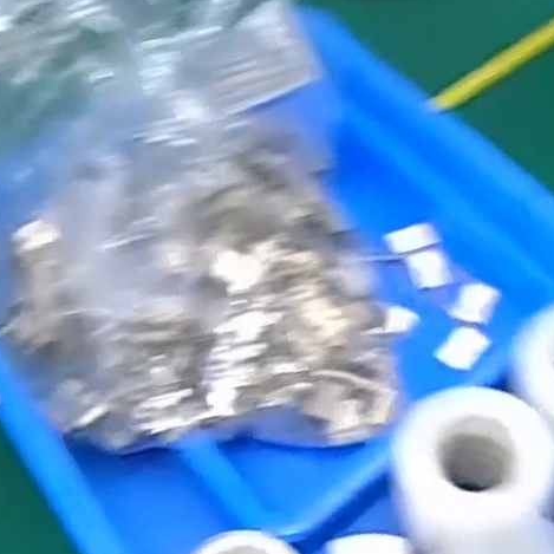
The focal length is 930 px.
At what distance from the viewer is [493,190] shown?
42.1 cm

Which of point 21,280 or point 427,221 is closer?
point 21,280

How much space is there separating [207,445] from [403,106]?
0.192m

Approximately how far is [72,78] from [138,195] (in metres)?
0.082

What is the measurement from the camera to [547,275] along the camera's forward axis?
1.322ft

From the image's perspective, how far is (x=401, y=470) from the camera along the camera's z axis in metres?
0.339

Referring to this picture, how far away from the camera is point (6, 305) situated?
0.404 metres

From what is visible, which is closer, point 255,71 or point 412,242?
point 255,71

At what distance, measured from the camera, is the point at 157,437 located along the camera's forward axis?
0.384m

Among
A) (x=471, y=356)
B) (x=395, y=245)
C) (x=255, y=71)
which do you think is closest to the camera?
(x=255, y=71)

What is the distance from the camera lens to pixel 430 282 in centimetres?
43.3

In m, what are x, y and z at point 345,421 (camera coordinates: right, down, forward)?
(0.029, 0.060, 0.386)

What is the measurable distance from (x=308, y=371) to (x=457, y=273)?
3.68 inches

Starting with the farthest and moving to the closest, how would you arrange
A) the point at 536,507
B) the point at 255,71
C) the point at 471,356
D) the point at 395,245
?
the point at 395,245 → the point at 471,356 → the point at 255,71 → the point at 536,507

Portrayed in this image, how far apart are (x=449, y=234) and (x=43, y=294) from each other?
0.618 ft

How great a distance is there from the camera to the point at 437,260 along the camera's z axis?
437 millimetres

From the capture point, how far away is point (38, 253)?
0.404 m

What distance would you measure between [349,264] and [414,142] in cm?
7.4

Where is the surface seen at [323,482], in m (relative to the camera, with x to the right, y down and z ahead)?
(0.019, 0.086, 0.385)

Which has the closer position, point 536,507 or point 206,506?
point 536,507

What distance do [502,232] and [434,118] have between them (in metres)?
0.069

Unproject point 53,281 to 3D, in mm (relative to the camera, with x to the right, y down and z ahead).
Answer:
(-97, 2, 404)

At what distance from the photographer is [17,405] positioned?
369 mm
